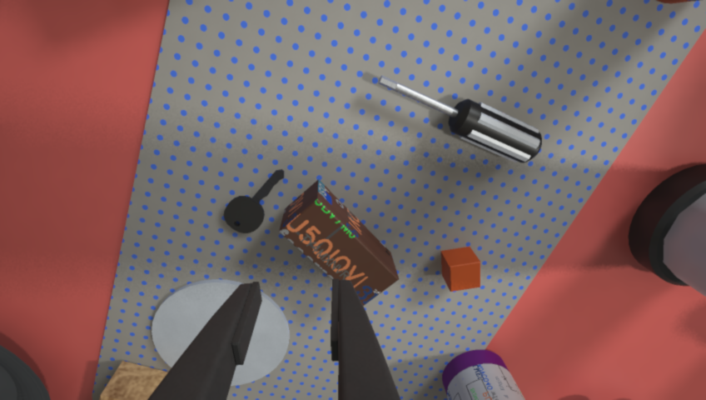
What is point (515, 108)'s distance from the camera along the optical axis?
0.231 m

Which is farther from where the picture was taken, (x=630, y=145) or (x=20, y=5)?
(x=630, y=145)

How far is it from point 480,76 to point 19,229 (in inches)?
12.30

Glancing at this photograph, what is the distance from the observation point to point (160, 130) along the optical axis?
0.221m

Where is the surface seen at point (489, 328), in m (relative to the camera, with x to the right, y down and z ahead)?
(0.112, 0.105, 0.301)

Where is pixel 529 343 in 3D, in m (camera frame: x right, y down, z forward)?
(0.151, 0.123, 0.313)

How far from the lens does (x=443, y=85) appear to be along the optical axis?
0.222m

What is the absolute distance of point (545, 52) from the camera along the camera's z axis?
0.717ft

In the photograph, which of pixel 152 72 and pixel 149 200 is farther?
pixel 149 200

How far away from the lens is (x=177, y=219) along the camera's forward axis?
0.244 metres

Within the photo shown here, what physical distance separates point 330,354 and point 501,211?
6.92 inches

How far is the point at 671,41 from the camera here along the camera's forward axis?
0.221 meters

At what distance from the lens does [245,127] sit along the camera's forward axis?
0.735 ft

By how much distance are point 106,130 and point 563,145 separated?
0.288 metres

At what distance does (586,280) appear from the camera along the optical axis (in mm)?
291

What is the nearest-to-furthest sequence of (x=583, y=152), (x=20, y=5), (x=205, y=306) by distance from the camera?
(x=20, y=5) → (x=583, y=152) → (x=205, y=306)

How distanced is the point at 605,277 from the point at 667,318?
0.082 m
